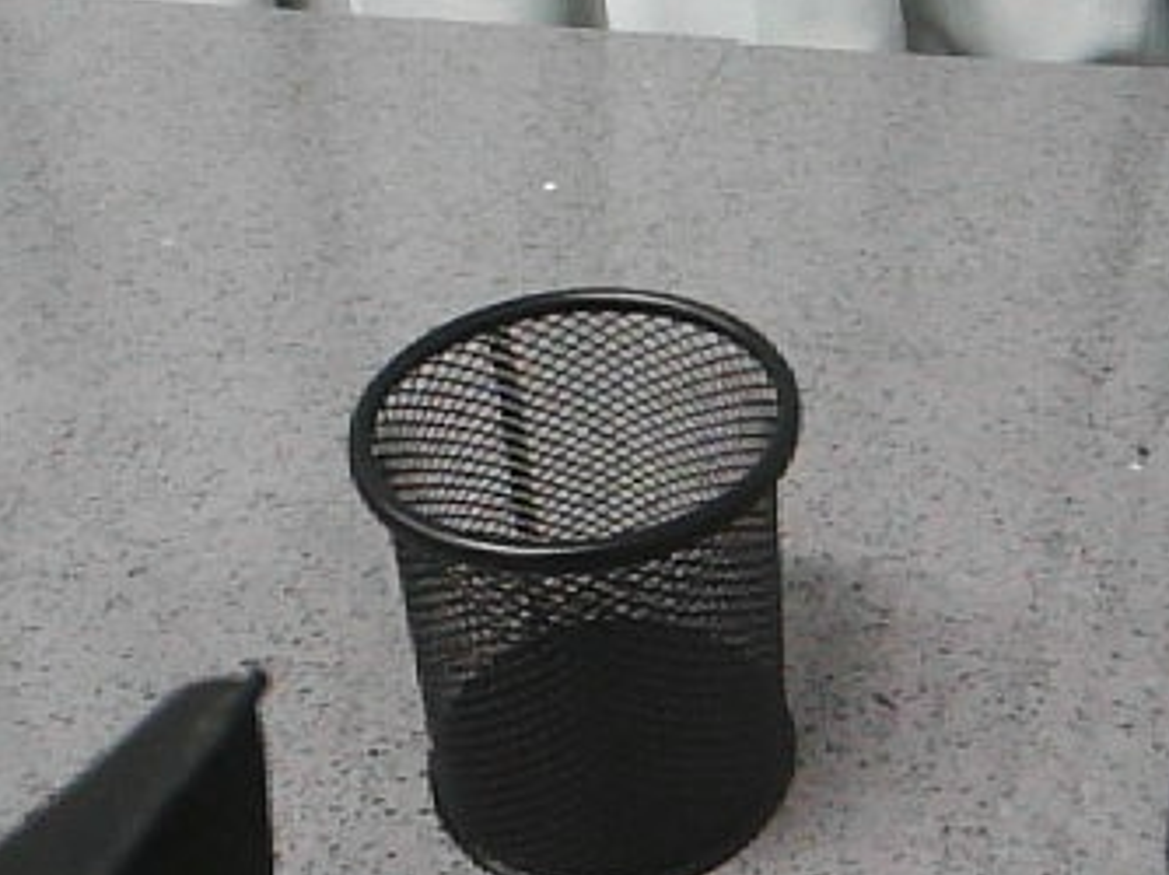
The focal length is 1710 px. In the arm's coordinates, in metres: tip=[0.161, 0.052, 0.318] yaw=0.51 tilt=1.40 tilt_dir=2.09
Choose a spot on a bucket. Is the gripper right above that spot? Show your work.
Bucket: pixel (582, 586)
Where the gripper would land: below the picture
Gap right in the picture ≈ -0.034 m
Gap up in the picture ≈ 0.158 m
Picture right, in the arm's axes = (cos(yaw), sin(yaw)) = (cos(0.51), sin(0.51)) = (0.873, 0.488)
Picture up, in the arm's axes = (-sin(yaw), cos(yaw)) = (-0.488, 0.873)
Move = gap right × picture right + gap up × picture up = -0.034 × (0.873, 0.488) + 0.158 × (-0.488, 0.873) = (-0.107, 0.121) m
Goal = tip + move = (0.161, 0.052) + (-0.107, 0.121) = (0.054, 0.173) m
Length of the move = √((-0.107)² + 0.121²) = 0.162 m
Lined up (within 0.02 m)? 0.162 ≥ 0.02, so no
